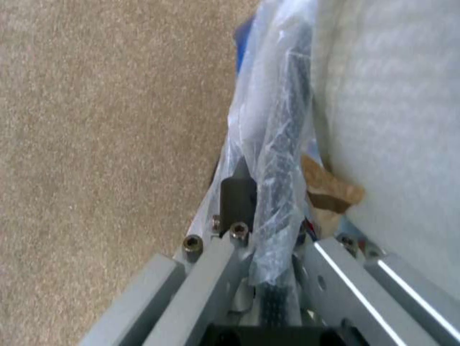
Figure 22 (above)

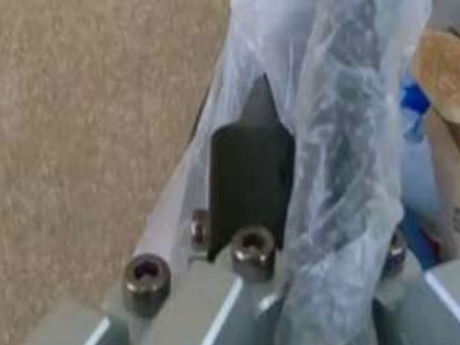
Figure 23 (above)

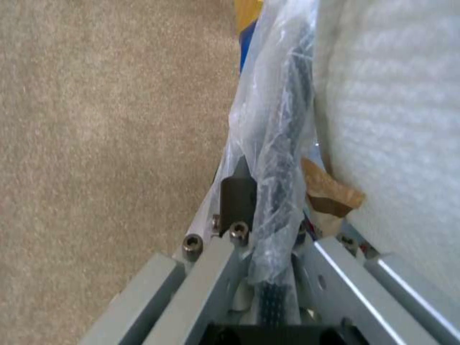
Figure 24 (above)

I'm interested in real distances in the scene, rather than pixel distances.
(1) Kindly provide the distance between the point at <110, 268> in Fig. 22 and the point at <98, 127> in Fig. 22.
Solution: 6.2 inches
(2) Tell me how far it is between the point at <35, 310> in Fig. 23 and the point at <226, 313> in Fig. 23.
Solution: 15.4 inches
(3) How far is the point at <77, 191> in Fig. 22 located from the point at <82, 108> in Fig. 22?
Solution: 3.6 inches
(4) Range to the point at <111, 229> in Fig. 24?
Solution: 15.3 inches
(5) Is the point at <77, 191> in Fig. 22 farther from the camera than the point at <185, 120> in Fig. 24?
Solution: no
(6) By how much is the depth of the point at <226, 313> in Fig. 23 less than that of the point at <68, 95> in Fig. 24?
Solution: 13.5 inches
